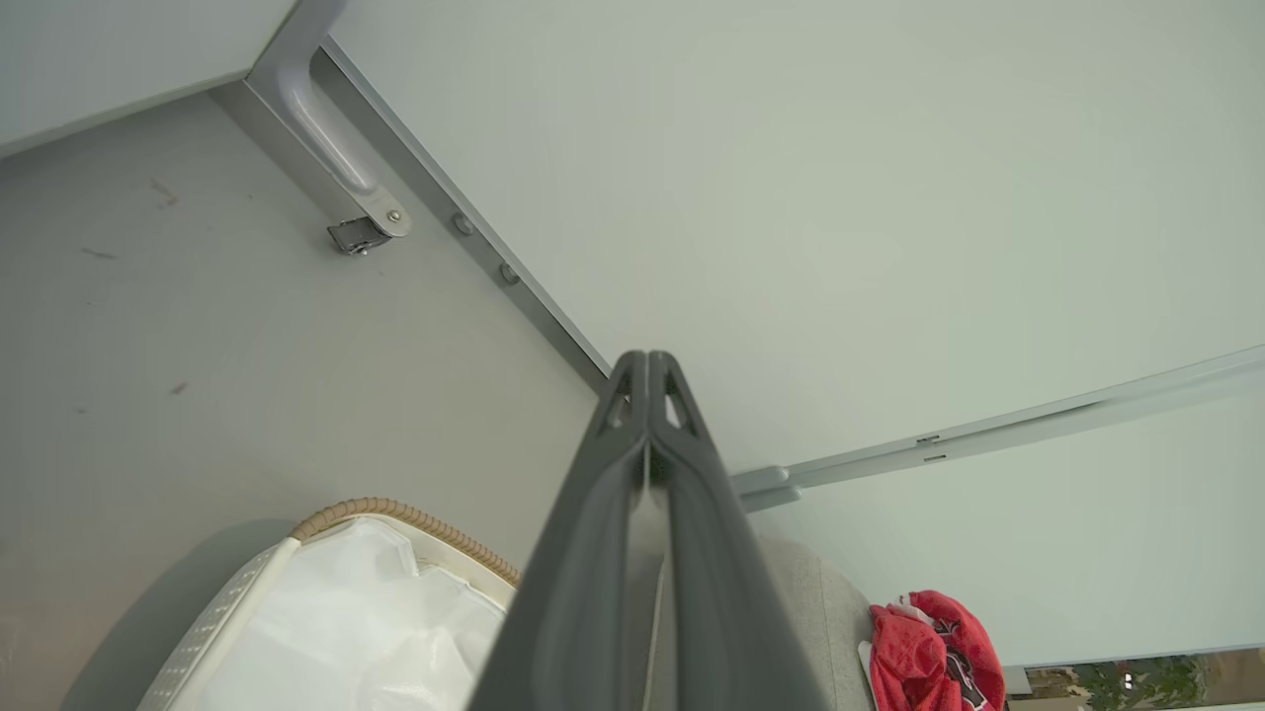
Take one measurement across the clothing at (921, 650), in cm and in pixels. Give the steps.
Actual size ≈ 13.9 cm
Endpoints: (870, 650), (994, 650)
Size in the image = 994 − 870 = 124 px
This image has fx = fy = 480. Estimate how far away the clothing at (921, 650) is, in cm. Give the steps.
Depth = focal length × actual size / size in the image = 480 × 13.9 / 124 = 53.8 cm
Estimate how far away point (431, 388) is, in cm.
59.9
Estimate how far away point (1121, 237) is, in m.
0.527
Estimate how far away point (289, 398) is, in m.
0.460
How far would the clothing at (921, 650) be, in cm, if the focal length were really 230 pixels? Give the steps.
Depth = focal length × actual size / size in the image = 230 × 13.9 / 124 = 25.8 cm
